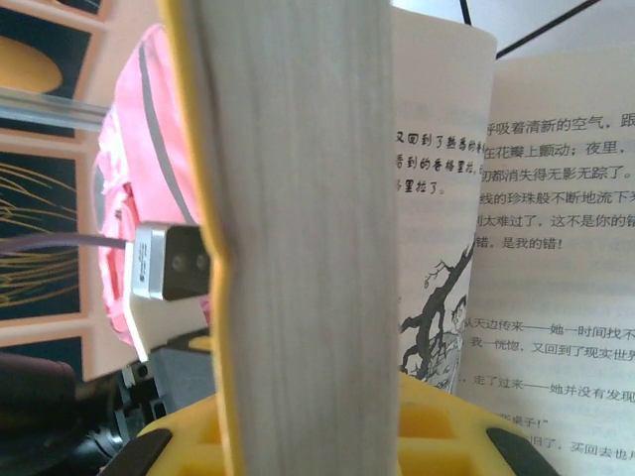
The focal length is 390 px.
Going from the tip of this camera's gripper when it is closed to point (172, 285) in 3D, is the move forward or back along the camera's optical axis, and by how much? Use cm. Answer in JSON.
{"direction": "forward", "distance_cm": 11.4}

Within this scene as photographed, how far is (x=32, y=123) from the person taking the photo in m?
0.749

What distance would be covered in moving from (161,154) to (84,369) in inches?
21.69

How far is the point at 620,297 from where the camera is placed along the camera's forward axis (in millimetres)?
186

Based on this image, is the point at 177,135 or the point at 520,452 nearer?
the point at 520,452

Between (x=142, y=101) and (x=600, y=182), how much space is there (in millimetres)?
385

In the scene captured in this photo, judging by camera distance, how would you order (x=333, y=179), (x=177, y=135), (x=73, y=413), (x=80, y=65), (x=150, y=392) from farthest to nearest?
1. (x=80, y=65)
2. (x=177, y=135)
3. (x=73, y=413)
4. (x=150, y=392)
5. (x=333, y=179)

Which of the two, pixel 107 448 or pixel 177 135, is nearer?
pixel 107 448

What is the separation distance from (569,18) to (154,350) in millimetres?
267

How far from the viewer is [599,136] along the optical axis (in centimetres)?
19.2

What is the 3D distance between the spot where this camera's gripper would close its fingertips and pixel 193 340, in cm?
12.2

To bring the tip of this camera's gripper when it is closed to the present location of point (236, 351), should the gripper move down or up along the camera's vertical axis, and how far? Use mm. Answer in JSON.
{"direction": "up", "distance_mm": 20}

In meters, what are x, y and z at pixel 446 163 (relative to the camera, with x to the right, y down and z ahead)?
(0.053, -0.033, 0.161)

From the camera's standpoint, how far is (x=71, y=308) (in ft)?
2.368

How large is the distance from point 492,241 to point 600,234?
0.053 metres

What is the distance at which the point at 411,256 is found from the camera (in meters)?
0.161

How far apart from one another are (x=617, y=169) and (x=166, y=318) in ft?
0.795

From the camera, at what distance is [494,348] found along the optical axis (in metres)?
0.228

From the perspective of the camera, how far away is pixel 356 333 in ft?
0.188

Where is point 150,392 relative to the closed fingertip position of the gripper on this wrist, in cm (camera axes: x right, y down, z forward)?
(-8.2, 3.7, 9.3)

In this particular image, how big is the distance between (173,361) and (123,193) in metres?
0.347

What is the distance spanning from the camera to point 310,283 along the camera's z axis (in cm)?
5.5

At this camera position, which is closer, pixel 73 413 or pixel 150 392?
pixel 150 392

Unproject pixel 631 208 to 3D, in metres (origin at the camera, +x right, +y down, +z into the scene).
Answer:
(0.149, -0.016, 0.183)

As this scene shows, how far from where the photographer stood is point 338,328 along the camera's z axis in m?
0.056

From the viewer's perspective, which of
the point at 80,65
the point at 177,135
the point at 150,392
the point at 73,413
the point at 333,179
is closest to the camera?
the point at 333,179

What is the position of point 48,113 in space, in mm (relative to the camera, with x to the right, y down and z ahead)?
(-520, -249, 749)
